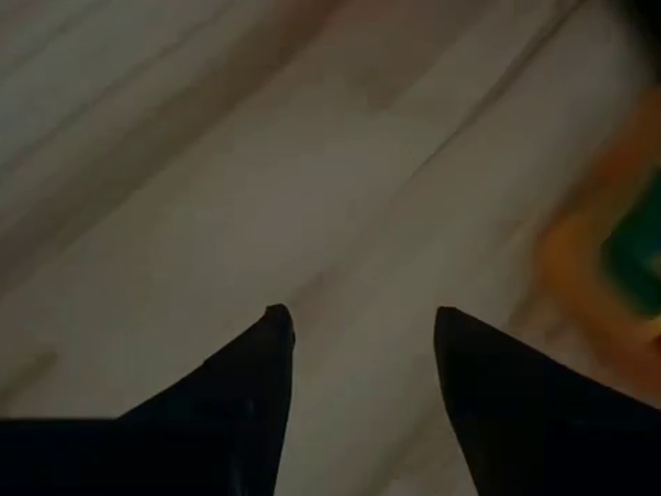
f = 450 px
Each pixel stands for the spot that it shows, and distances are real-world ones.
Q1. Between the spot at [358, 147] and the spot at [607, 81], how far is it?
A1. ~25.5 cm

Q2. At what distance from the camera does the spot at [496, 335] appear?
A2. ~8.8 cm

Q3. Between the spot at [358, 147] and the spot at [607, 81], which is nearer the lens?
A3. the spot at [358, 147]

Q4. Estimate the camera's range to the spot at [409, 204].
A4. ~31.7 cm

